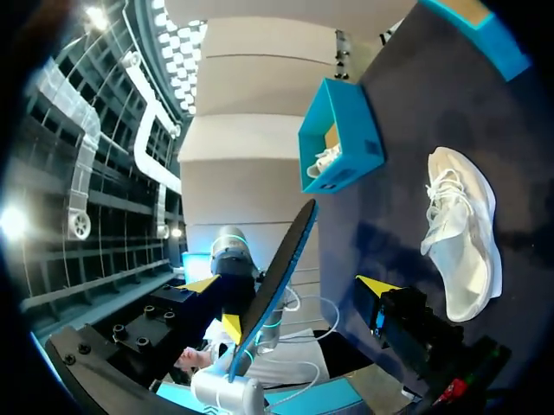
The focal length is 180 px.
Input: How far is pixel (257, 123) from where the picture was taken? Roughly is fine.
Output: 1.9m
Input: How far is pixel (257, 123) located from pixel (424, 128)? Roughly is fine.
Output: 1.9m
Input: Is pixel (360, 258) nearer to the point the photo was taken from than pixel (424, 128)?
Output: no
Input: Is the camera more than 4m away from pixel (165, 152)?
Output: yes
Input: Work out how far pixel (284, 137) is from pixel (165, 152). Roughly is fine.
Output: 6.7m
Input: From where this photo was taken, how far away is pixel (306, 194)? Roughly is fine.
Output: 2.0m
